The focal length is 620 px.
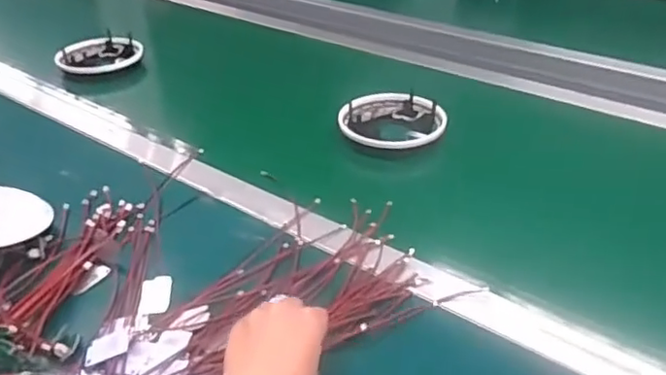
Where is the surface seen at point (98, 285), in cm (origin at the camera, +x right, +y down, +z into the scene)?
(-21.5, 8.9, 56.5)

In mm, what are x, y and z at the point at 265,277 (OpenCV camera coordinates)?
(-62, 82, 563)

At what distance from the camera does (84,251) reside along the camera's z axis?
22.91 inches

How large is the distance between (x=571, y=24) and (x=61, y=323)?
51.90 inches

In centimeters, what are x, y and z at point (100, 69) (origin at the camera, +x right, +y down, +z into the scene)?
(-37.1, -18.8, 98.3)

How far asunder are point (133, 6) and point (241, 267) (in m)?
1.267

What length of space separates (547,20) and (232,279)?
1187mm

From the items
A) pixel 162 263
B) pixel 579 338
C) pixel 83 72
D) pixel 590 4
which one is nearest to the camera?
pixel 579 338

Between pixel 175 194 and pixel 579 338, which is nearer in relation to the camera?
pixel 579 338

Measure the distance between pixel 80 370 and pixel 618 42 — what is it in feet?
4.524

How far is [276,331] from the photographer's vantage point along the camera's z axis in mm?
415

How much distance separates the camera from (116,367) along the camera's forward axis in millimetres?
478

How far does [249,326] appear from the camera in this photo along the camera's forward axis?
0.422 meters

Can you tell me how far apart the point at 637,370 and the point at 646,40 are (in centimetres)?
117.4

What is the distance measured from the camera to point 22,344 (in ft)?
1.585

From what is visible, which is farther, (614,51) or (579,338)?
(614,51)

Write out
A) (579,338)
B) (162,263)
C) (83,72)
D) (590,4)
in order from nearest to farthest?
(579,338), (162,263), (83,72), (590,4)

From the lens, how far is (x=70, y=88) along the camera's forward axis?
0.983 meters

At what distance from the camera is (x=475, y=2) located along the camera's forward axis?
56.76 inches

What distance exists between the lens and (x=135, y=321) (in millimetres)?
523

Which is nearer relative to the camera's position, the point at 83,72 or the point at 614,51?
the point at 83,72

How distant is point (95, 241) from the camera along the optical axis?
59.4 cm

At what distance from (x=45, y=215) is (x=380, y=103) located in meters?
0.431
